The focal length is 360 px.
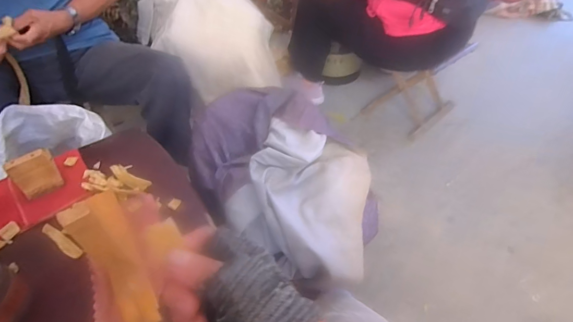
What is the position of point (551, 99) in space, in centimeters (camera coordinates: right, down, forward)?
(110.9, -25.9, 148.7)

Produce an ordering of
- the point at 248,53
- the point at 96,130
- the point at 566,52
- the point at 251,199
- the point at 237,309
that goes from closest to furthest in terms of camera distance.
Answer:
the point at 237,309
the point at 251,199
the point at 96,130
the point at 248,53
the point at 566,52

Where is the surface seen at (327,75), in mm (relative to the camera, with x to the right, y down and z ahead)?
(179, -370, 1529)

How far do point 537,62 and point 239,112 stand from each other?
1.518 metres

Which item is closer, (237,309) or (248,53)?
(237,309)

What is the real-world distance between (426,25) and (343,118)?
0.507m

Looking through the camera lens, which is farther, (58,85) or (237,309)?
(58,85)

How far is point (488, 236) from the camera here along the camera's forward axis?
1.076 metres

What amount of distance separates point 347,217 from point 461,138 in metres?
0.870

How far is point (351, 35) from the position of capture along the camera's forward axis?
4.640ft

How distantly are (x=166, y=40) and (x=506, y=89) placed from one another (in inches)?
54.90

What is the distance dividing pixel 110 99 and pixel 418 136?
1057 mm

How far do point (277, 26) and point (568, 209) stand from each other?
155.1cm

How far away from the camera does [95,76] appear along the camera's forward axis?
0.994 metres

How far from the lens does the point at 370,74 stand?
1.707 m

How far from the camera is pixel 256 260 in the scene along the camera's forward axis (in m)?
0.237

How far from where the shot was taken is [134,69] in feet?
3.050

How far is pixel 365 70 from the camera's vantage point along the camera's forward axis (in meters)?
1.754

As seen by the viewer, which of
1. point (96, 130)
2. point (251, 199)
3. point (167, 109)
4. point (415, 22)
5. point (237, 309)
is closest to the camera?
point (237, 309)

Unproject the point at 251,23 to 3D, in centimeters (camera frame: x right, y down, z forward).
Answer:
(-12.7, -50.4, 130.1)

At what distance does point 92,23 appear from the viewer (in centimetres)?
102.8

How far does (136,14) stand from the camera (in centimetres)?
155.8
